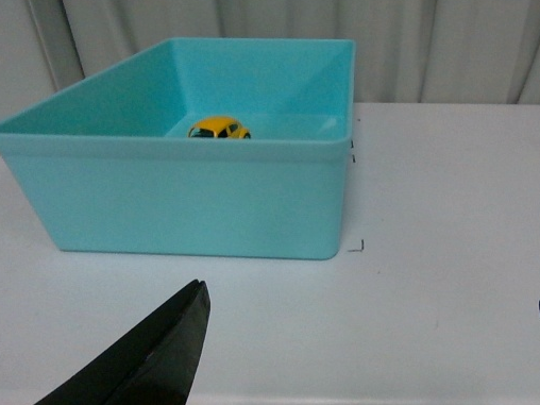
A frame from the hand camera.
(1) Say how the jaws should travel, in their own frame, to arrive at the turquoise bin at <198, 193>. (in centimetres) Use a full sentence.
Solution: It's 10.5 centimetres left, 8.2 centimetres down and 18.4 centimetres forward in the gripper's frame.
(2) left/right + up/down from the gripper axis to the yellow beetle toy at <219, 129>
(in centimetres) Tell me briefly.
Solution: Shift 14.0 centimetres left and 11.0 centimetres down.
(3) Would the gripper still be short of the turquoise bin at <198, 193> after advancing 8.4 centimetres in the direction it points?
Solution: yes
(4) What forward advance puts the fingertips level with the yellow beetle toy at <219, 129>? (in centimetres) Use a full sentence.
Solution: To be level with the yellow beetle toy at <219, 129>, the gripper must still advance 38.2 centimetres.
